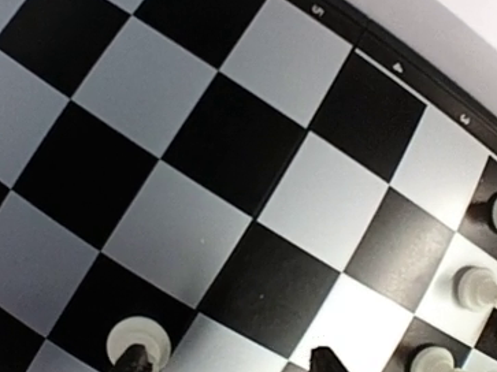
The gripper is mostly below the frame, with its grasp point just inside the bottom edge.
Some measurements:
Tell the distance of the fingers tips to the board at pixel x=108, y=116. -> About 3 in.
